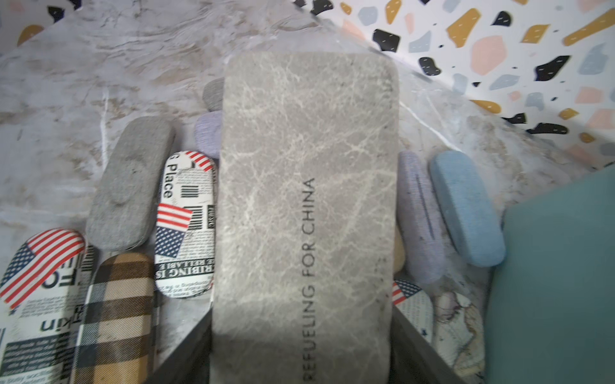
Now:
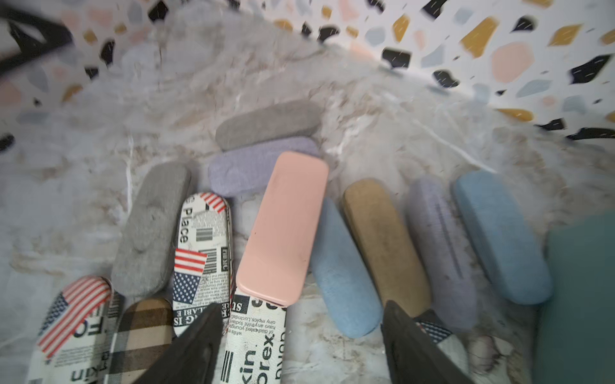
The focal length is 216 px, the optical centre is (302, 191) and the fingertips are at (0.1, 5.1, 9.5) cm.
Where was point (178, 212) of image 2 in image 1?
[162, 167]
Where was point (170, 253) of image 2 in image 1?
[152, 208]
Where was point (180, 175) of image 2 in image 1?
[163, 131]
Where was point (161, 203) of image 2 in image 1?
[142, 156]
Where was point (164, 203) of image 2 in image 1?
[146, 157]
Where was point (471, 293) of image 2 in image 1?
[441, 252]
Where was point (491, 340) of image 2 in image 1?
[453, 295]
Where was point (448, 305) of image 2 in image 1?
[420, 263]
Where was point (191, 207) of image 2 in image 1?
[176, 163]
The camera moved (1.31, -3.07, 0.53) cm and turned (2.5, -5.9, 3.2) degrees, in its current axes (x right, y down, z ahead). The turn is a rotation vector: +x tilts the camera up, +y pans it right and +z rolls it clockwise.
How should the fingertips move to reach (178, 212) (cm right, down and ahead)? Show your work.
In image 1: (162, 167)
Lens distortion: small, but non-square pixels can throw off triangulation
Depth: about 27.6 cm
Right of the camera: about -15.9 cm
Down from the camera: about 2.5 cm
From the fingertips = (right, down, depth) - fingertips = (-15.9, 2.5, 27.6) - (0.1, 5.1, 9.5) = (-16.0, -2.6, 18.1) cm
Between the fingers? no
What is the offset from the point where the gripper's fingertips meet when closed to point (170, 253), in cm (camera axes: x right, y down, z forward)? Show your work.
In image 1: (152, 208)
Lens distortion: small, but non-square pixels can throw off triangulation
Depth: about 26.1 cm
Right of the camera: about -16.0 cm
Down from the camera: about 7.0 cm
From the fingertips = (right, down, depth) - fingertips = (-16.0, 7.0, 26.1) - (0.1, 5.1, 9.5) = (-16.1, 1.9, 16.6) cm
Between the fingers? no
